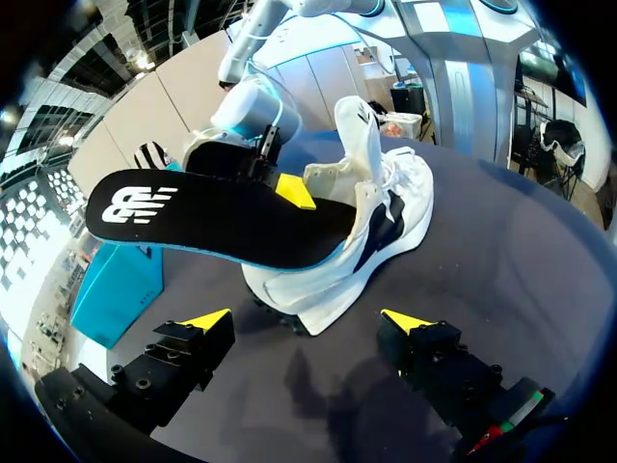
The spot at pixel (152,292) sits 33 cm from the camera.
Looking through the camera, the spot at pixel (363,221) is about 17 cm away.
The estimated depth of the spot at pixel (467,311) from the camera is 15 cm.
The scene depth at the spot at pixel (409,352) is 7 cm.
The spot at pixel (435,289) appears at a camera distance of 18 cm.
Weighing the spot at pixel (367,371) against the spot at pixel (409,300) for camera distance, the nearer is the spot at pixel (367,371).
The real-world distance between the spot at pixel (363,221) and the spot at pixel (409,300) is approximately 10 cm.
